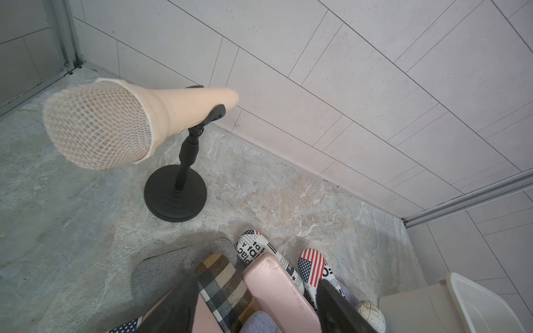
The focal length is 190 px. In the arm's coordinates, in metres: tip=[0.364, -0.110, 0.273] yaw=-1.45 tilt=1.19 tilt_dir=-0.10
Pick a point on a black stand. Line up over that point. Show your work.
Black stand: pixel (175, 188)
Where the gripper would land: (176, 314)
Error right in the image ≈ -0.053 m
Error up in the image ≈ 0.181 m
Image right, in the arm's axes = (cos(yaw), sin(yaw)) = (cos(-1.45), sin(-1.45)) = (0.121, -0.993)
Image up, in the arm's axes = (-sin(yaw), cos(yaw)) = (0.993, 0.121)
Move = error right × image right + error up × image up = -0.053 × (0.121, -0.993) + 0.181 × (0.993, 0.121) = (0.173, 0.075) m
Goal = tip + move = (0.364, -0.110) + (0.173, 0.075) = (0.537, -0.035) m
Distance to move = √(0.173² + 0.075²) = 0.189 m
Lined up before moving (within 0.02 m)? 0.189 ≥ 0.02, so no
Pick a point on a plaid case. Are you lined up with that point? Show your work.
Plaid case: pixel (224, 292)
Where the gripper would land: (176, 314)
Error right in the image ≈ 0.052 m
Error up in the image ≈ 0.023 m
Image right, in the arm's axes = (cos(yaw), sin(yaw)) = (cos(-1.45), sin(-1.45)) = (0.121, -0.993)
Image up, in the arm's axes = (-sin(yaw), cos(yaw)) = (0.993, 0.121)
Move = error right × image right + error up × image up = 0.052 × (0.121, -0.993) + 0.023 × (0.993, 0.121) = (0.029, -0.049) m
Goal = tip + move = (0.364, -0.110) + (0.029, -0.049) = (0.393, -0.159) m
Distance to move = √(0.029² + (-0.049)²) = 0.057 m
Lined up (within 0.02 m)? 0.057 ≥ 0.02, so no
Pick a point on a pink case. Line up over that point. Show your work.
Pink case: pixel (276, 294)
Where the gripper would land: (176, 314)
Error right in the image ≈ 0.145 m
Error up in the image ≈ 0.027 m
Image right, in the arm's axes = (cos(yaw), sin(yaw)) = (cos(-1.45), sin(-1.45)) = (0.121, -0.993)
Image up, in the arm's axes = (-sin(yaw), cos(yaw)) = (0.993, 0.121)
Move = error right × image right + error up × image up = 0.145 × (0.121, -0.993) + 0.027 × (0.993, 0.121) = (0.044, -0.141) m
Goal = tip + move = (0.364, -0.110) + (0.044, -0.141) = (0.408, -0.251) m
Distance to move = √(0.044² + (-0.141)²) = 0.148 m
Lined up before moving (within 0.02 m)? 0.148 ≥ 0.02, so no
